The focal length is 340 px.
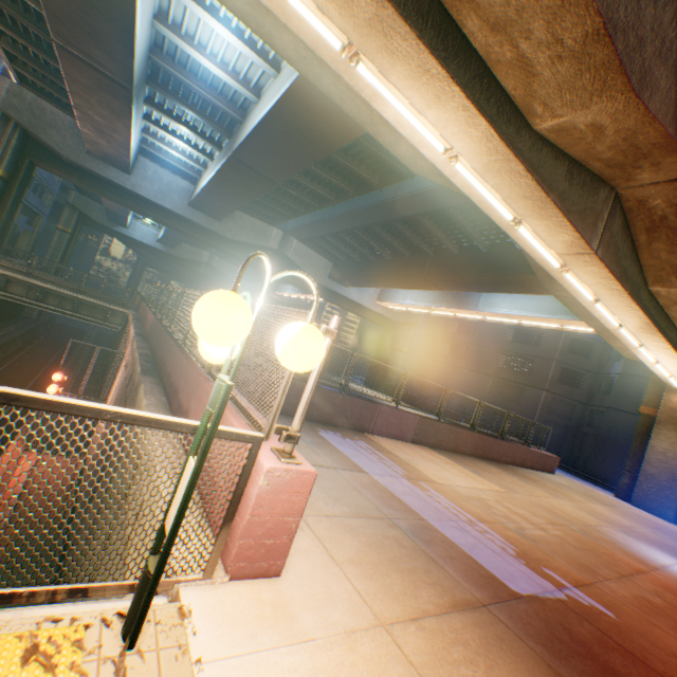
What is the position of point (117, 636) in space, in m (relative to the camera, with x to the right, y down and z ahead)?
(-1.25, 1.68, 1.91)

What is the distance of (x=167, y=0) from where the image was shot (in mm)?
9078

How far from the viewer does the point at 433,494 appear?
6.64 m

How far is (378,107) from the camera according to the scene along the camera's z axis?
588 centimetres

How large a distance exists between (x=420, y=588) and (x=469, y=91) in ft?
21.4

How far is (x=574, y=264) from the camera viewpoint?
8.70 meters

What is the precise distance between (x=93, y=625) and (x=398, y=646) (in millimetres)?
2077

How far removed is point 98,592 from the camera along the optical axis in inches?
83.7

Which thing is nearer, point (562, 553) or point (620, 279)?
point (562, 553)

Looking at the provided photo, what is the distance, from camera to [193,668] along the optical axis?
1.89 metres

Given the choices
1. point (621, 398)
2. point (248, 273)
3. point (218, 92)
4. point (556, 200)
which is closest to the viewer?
point (556, 200)

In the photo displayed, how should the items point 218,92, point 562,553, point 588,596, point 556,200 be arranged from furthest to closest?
point 218,92 > point 556,200 > point 562,553 > point 588,596

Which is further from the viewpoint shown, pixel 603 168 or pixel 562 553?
pixel 603 168

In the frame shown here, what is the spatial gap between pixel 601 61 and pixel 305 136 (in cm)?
747

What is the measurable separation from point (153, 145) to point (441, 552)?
22.7 metres

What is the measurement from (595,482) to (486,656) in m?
29.8

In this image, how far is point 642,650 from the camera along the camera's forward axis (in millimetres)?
3781

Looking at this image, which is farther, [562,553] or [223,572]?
[562,553]

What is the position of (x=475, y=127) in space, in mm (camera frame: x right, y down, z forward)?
(2245, -3458, 5547)

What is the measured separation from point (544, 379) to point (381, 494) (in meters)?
32.6

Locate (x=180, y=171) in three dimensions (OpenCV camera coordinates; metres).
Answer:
(-9.72, -10.24, 20.81)

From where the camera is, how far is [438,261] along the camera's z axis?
59.8 ft

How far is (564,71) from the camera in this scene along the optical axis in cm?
482
